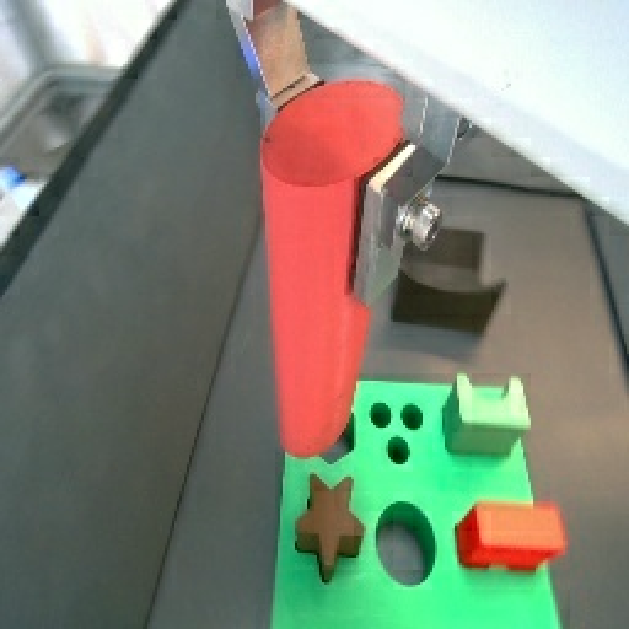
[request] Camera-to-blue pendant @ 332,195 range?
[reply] Not visible
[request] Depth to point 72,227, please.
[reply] 381 mm
